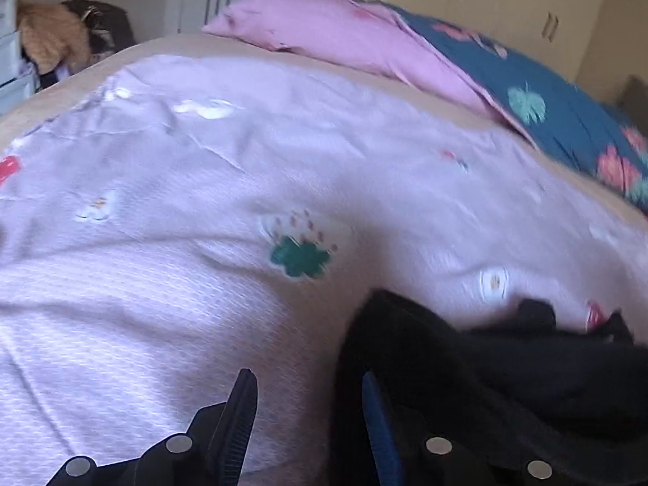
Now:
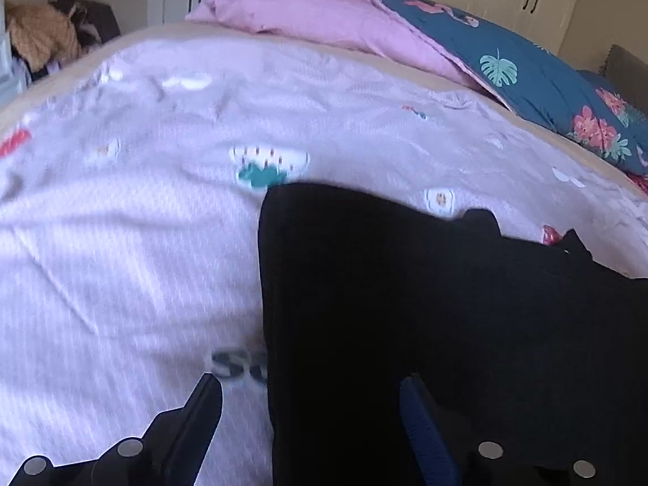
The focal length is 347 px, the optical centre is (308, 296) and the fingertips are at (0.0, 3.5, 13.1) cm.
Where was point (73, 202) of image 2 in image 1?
[60, 283]
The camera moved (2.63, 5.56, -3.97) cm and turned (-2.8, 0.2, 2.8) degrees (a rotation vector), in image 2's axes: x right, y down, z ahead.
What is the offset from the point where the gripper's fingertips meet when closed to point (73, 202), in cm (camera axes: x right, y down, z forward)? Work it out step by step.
In image 1: (60, 283)
Lens distortion: too large to triangulate
Depth by eye ≈ 18.8 cm
Right of the camera ≈ -15.9 cm
Down from the camera ≈ -6.3 cm
From the fingertips = (right, down, depth) - fingertips = (-15.9, -6.3, 18.8) - (0.0, 3.5, 13.1) = (-15.9, -9.8, 5.7) cm
Would closing now pinch that exact spot? no
